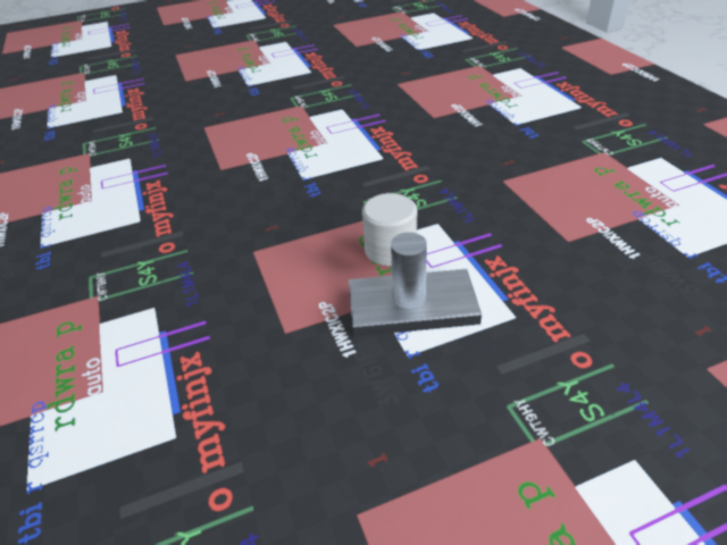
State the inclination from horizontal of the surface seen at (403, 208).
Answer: 0 degrees
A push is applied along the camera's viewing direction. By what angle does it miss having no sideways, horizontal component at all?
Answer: 48 degrees
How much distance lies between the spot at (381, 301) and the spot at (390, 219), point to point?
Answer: 44 millimetres
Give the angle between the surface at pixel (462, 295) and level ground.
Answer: 0 degrees
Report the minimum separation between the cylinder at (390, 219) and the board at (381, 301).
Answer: 14 millimetres
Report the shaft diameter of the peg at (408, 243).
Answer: 17 millimetres
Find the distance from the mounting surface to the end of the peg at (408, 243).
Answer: 35 millimetres
